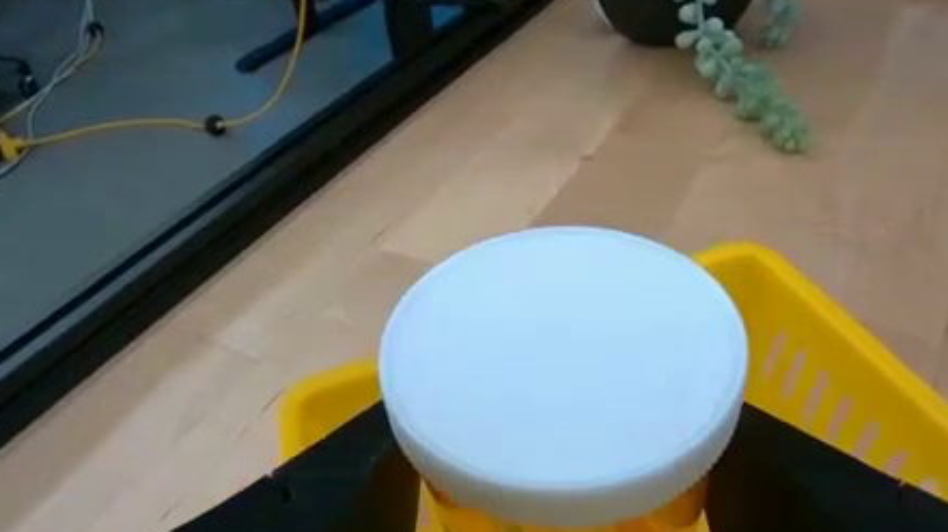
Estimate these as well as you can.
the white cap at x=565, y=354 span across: 4.2 centimetres
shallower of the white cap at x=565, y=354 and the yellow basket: the white cap
